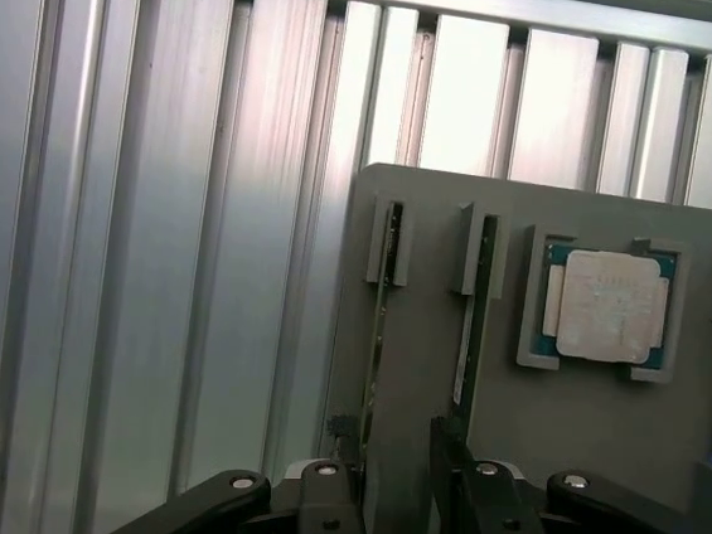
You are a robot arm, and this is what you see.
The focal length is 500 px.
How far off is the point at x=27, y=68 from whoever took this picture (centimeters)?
approx. 22.0 cm
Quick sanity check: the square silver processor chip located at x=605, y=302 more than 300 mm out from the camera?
nope
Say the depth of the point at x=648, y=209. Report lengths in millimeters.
approx. 206 mm
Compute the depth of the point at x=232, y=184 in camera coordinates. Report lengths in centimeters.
approx. 21.9 cm
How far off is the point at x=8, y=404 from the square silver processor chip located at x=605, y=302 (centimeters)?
approx. 25.8 cm
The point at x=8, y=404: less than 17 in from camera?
yep
